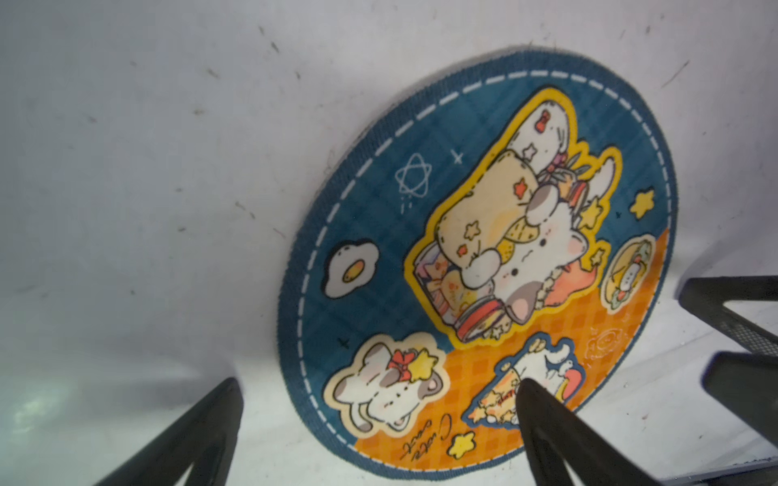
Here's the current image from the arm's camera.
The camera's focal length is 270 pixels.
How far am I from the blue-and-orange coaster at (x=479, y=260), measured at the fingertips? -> 56 mm in a straight line.
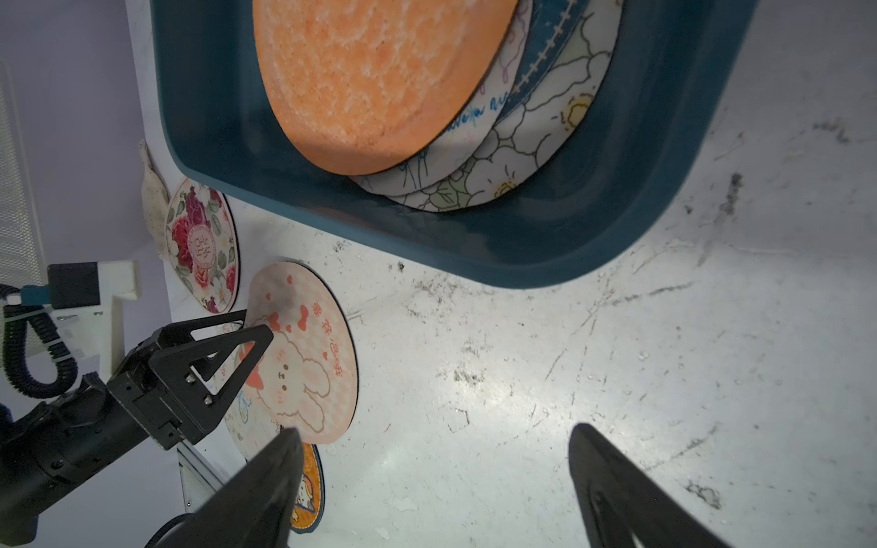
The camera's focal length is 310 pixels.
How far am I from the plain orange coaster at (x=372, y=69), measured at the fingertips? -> 183 mm in a straight line.
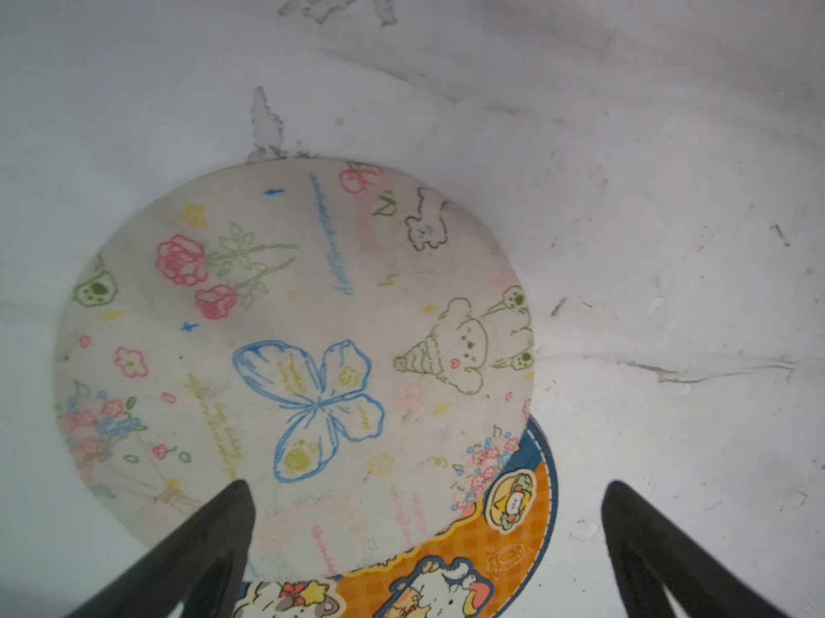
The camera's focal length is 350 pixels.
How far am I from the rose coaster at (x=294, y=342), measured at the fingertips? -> 75 mm in a straight line.
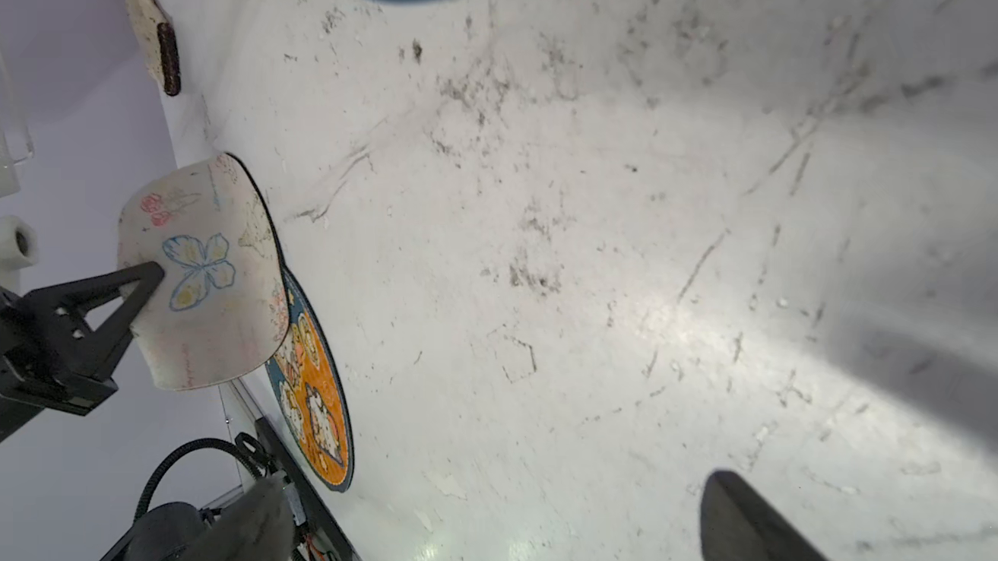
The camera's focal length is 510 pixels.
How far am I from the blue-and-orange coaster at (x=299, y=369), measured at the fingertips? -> 336 mm in a straight line.
